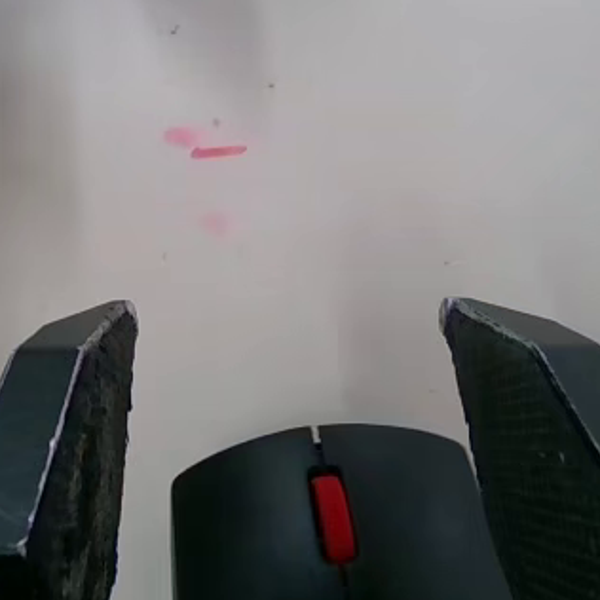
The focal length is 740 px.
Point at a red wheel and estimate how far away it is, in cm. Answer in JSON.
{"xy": [329, 517], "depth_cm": 12.3}
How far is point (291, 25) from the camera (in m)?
0.215
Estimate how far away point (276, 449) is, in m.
0.134
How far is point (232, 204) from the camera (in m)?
0.187
